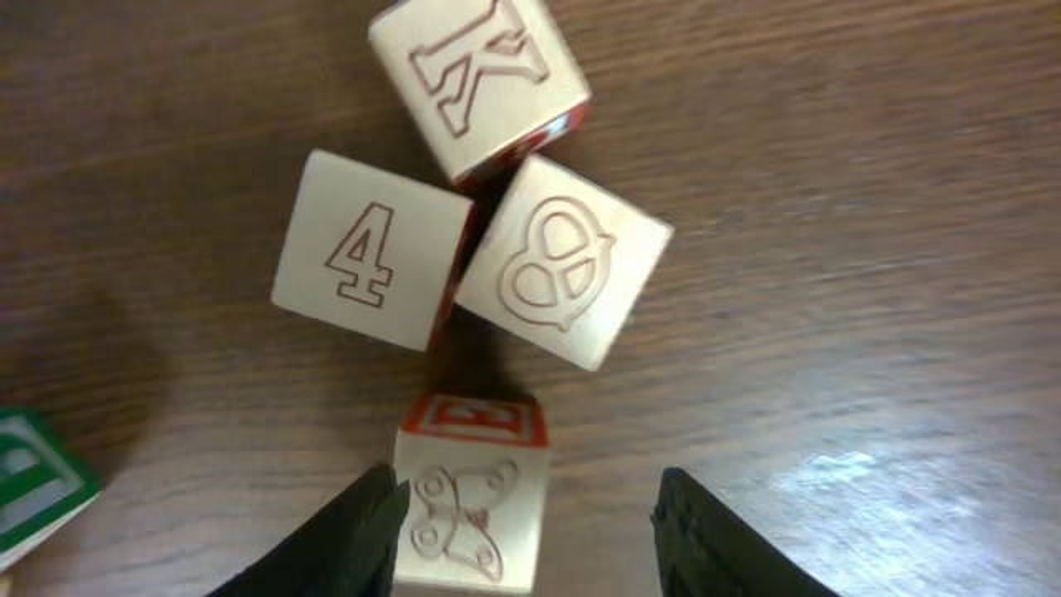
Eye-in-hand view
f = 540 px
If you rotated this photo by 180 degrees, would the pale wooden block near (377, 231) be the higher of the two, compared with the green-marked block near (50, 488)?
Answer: no
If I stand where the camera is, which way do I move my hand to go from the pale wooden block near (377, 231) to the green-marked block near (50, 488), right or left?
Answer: left
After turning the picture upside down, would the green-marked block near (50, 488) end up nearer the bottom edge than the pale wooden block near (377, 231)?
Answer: no
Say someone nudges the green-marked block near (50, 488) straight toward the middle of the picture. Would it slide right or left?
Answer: right
